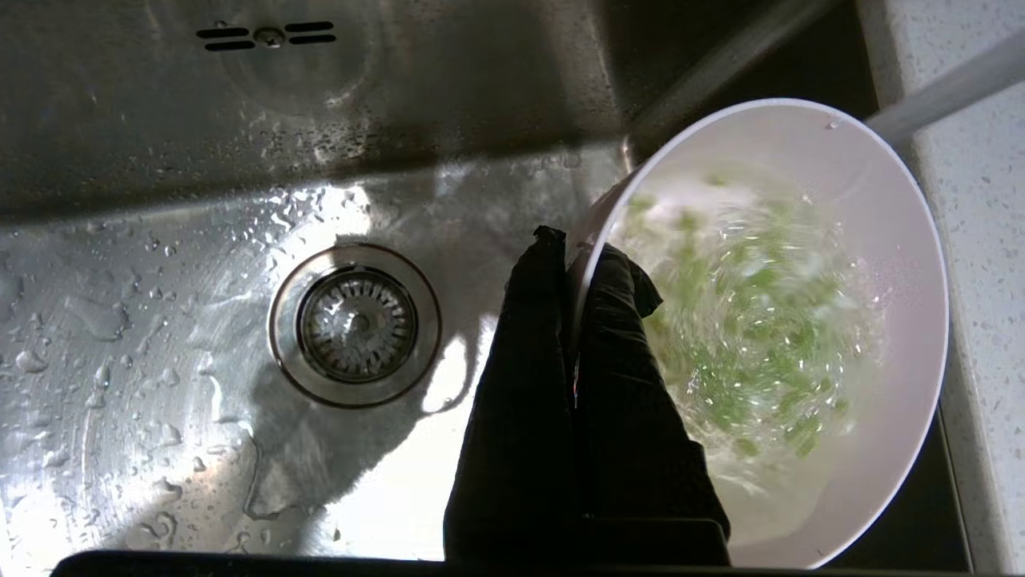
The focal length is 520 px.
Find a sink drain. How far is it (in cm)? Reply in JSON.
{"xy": [354, 311], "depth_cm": 37.5}
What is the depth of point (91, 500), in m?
0.328
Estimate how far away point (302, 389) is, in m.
0.365
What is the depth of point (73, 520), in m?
0.325
